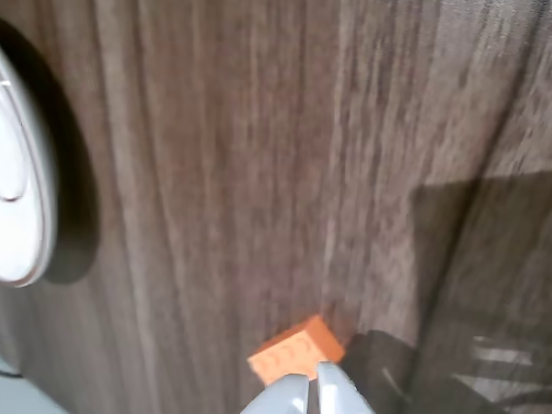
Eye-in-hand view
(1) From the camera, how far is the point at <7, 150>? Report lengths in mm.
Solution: 206
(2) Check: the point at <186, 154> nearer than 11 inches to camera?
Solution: yes
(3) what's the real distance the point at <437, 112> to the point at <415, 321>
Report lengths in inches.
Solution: 2.3
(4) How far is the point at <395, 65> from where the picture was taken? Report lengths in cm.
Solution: 9.6
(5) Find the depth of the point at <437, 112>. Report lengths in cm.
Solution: 9.4
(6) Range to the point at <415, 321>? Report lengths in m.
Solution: 0.111
